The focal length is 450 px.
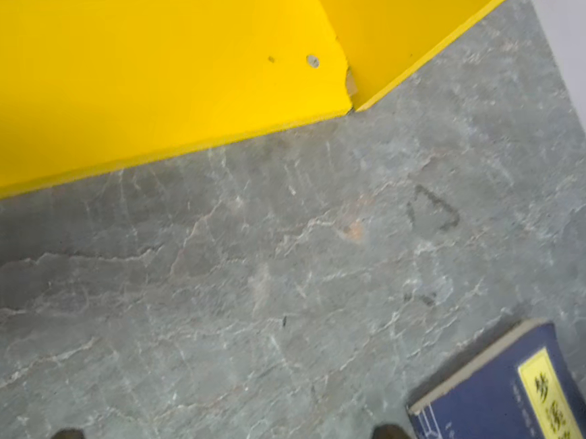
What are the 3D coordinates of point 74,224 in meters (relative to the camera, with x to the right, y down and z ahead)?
(-0.109, 0.002, 0.212)

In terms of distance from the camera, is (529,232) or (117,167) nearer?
(117,167)

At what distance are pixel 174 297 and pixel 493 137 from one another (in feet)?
1.022

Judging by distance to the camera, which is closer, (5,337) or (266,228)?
(5,337)

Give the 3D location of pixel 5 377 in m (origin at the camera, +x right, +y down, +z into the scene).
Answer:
(-0.123, 0.063, 0.180)

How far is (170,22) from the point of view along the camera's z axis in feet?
0.850

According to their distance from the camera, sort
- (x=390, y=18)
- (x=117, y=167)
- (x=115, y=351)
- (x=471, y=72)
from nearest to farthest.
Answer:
(x=115, y=351)
(x=117, y=167)
(x=390, y=18)
(x=471, y=72)

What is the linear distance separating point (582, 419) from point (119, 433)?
0.284m

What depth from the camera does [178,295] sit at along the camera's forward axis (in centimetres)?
23.1

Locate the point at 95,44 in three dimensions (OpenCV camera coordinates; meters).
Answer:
(-0.108, -0.089, 0.230)

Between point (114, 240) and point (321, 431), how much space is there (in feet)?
0.475

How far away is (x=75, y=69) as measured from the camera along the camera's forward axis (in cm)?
22.0

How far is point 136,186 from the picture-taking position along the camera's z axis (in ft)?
0.769

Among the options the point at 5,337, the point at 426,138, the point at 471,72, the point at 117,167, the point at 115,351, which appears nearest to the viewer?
the point at 5,337

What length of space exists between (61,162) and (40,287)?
0.184 feet

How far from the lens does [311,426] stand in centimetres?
25.0

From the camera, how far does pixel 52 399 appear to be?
188mm

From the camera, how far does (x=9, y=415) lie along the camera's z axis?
17.8cm

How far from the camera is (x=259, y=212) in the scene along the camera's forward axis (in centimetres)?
27.1

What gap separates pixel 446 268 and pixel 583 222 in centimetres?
18.4

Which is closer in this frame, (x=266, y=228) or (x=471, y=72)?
(x=266, y=228)

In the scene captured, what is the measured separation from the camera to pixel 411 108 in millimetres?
370

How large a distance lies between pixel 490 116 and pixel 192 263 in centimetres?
30.5
